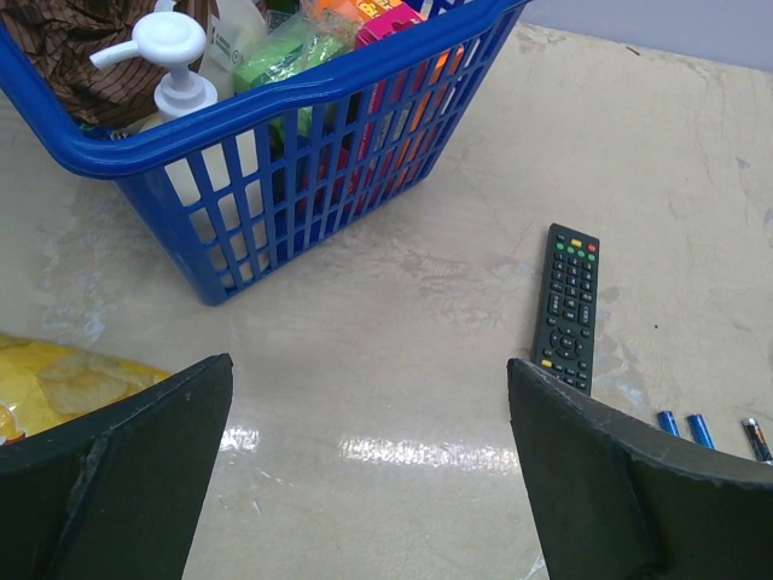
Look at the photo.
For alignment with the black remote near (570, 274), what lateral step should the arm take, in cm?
15.9 centimetres to the right.

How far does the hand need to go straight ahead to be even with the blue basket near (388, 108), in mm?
~182 millimetres.

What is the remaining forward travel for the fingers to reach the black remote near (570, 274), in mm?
~196 millimetres.

